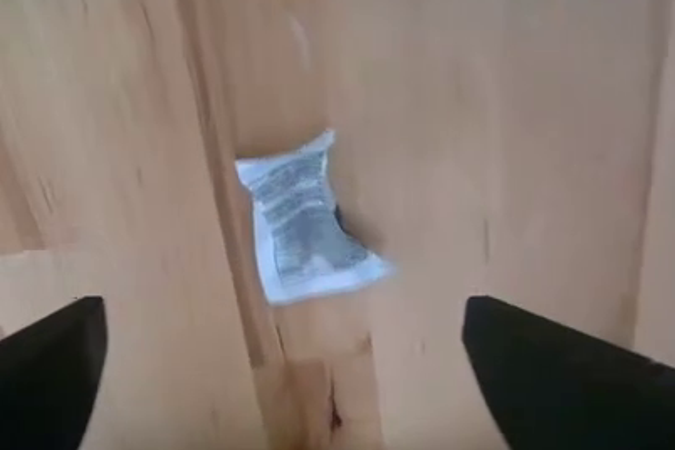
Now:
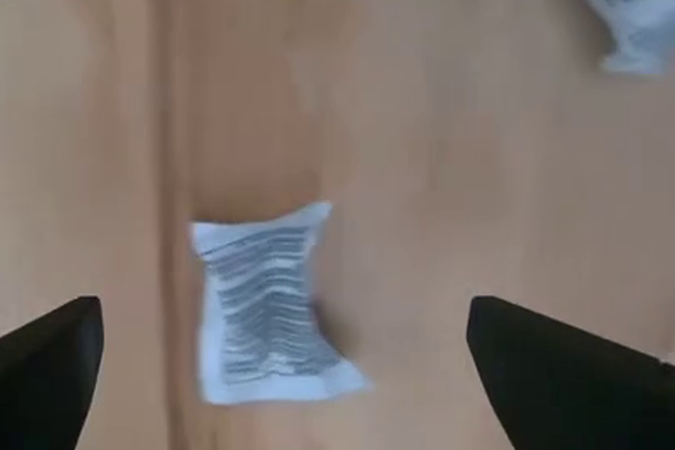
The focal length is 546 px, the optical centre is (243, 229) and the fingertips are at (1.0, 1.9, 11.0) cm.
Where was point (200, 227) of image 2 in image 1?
[241, 165]
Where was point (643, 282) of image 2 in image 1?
[611, 158]
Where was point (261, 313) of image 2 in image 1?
[299, 226]
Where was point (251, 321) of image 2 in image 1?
[292, 232]
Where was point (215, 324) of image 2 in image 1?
[266, 238]
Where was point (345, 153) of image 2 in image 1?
[342, 88]
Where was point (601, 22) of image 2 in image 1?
out of view
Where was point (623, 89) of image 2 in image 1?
[560, 3]
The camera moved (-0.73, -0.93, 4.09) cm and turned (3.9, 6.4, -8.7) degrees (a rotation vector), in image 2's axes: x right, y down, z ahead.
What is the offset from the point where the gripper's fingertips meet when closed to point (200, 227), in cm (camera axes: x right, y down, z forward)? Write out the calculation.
In image 1: (241, 165)
Lens distortion: small
Without the rotation = (241, 165) rotated by (-3.9, -6.4, 8.7) degrees = (187, 198)
Parallax in y = 198 - 227 = -29 px
Pixels from centre = 198 - 229 = -31 px
Depth = (focal length * move down - pixels from centre * move ahead) / parallax = (546 * (-0.93) - (-31) * 4.09) / (-29) = (-507.78 - (-126.79)) / (-29) = -380.99 / (-29) = 13.1 cm
Right of the camera = (x - centre x) * depth / focal length = (200 - 243) * 13.1 / 546 = -1.0 cm
Down from the camera = (y - centre y) * depth / focal length = (227 - 229) * 13.1 / 546 = 0.0 cm
From the fingertips = (right, down, depth) - fingertips = (-1.0, 0.0, 13.1) - (1.0, 1.9, 11.0) = (-2.0, -1.9, 2.1) cm
If I closed now, would that point be between the fingertips? no
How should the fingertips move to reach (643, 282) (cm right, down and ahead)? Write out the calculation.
In image 1: (611, 158)
Lens distortion: small
Without the rotation = (611, 158) rotated by (-3.9, -6.4, 8.7) degrees = (531, 247)
Parallax in x = 531 - 643 = -112 px
Pixels from centre = 531 - 243 = 288 px
Depth = (focal length * move right - pixels from centre * move ahead) / parallax = (546 * (-0.73) - 288 * 4.09) / (-112) = (-398.58 - 1177.92) / (-112) = -1576.5 / (-112) = 14.1 cm
Right of the camera: about 10.5 cm
Down from the camera: about 1.4 cm
From the fingertips = (right, down, depth) - fingertips = (10.5, 1.4, 14.1) - (1.0, 1.9, 11.0) = (9.5, -0.5, 3.1) cm
If I closed now, would that point be between the fingertips? no
